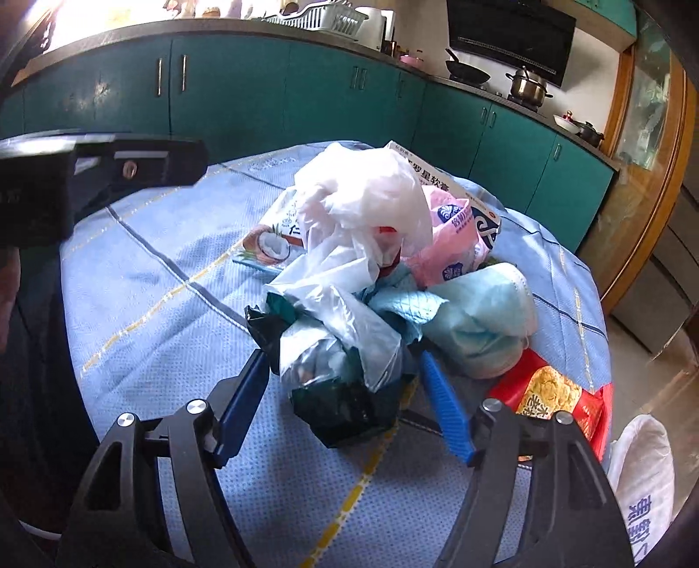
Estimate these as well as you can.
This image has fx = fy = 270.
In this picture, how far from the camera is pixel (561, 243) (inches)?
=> Looks like 49.2 inches.
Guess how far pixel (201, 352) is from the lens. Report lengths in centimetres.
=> Close to 13.0 centimetres.
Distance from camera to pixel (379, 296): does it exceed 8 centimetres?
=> Yep.
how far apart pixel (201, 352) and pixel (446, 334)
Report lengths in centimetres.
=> That's roughly 12.8 centimetres.
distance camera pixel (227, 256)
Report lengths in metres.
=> Close to 0.189 metres.
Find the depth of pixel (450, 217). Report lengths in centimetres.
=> Estimated at 16.1 centimetres.
